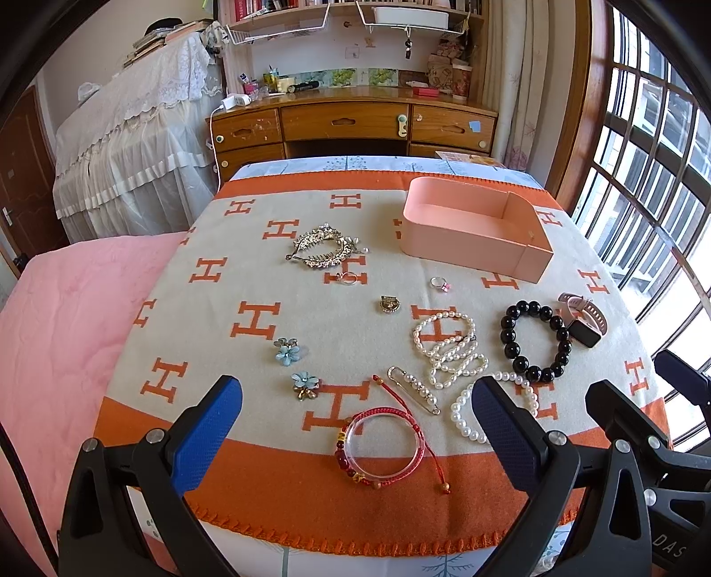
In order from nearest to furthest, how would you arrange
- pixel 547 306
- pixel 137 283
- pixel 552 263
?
pixel 547 306 → pixel 552 263 → pixel 137 283

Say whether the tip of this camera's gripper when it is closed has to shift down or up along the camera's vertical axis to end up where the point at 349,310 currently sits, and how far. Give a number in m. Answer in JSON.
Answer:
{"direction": "up", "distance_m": 0.026}

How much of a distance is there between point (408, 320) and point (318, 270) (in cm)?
11.2

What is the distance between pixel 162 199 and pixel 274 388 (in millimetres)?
1324

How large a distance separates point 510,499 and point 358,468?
4.78 inches

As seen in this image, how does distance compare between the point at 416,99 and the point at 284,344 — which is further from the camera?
the point at 416,99

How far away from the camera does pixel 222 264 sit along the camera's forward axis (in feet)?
1.025

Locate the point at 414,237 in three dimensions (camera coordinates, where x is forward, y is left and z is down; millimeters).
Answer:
(285, -66, -69)

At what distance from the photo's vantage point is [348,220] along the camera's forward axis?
13.99 inches

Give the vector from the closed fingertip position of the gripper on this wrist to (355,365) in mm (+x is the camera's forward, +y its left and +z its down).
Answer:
(92, -2, 19)

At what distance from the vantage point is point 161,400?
0.651 feet

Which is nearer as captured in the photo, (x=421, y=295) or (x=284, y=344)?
(x=284, y=344)

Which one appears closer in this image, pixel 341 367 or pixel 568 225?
pixel 341 367

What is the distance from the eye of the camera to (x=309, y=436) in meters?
0.185

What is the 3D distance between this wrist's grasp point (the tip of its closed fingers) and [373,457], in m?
0.090

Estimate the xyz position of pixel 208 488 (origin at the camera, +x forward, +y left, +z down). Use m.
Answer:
(0.153, 0.113, 0.145)

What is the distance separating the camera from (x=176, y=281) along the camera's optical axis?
0.297 metres

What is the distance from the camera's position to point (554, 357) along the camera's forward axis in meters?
0.212

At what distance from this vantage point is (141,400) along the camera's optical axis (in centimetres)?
19.6

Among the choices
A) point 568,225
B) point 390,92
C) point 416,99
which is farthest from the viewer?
point 390,92

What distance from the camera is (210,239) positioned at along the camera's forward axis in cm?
34.8

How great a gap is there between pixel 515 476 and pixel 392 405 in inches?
5.49

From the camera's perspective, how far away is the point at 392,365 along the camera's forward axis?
0.222m

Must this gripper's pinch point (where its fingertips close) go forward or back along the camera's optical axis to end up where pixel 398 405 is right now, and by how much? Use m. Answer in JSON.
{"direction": "forward", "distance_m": 0.068}

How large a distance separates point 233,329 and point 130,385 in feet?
0.455

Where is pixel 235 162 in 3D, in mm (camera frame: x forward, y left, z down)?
(1004, 517, -610)

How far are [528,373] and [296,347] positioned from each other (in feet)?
0.664
